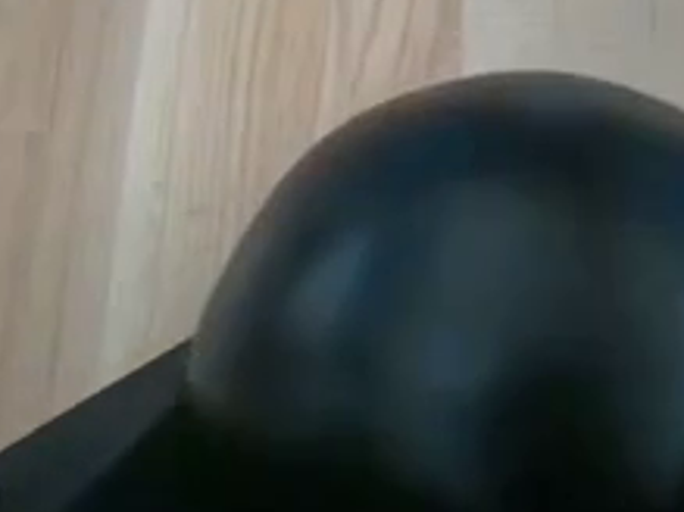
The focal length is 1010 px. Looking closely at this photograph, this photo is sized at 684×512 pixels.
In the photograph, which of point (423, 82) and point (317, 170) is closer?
point (317, 170)

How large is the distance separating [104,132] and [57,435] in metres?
0.06

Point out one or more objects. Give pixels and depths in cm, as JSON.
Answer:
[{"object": "black ball fruit", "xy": [520, 335], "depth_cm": 7.4}]

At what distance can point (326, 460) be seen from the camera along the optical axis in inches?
3.09

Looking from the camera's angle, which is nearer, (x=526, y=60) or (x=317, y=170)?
(x=317, y=170)

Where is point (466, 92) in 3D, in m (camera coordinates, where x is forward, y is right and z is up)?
(0.088, 0.011, 0.015)

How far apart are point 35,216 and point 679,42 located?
0.09 metres

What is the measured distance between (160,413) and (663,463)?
0.133 ft

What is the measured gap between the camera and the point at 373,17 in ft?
0.44

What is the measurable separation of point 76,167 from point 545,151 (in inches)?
2.92

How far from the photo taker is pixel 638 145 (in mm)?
81

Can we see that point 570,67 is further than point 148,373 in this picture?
Yes

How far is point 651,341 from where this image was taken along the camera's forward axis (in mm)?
73

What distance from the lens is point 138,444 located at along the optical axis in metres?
0.08

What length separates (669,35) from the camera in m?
0.12

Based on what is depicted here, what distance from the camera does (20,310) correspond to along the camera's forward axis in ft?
0.43

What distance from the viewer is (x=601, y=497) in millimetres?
73

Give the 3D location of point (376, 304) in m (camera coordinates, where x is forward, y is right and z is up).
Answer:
(0.078, 0.003, -0.004)
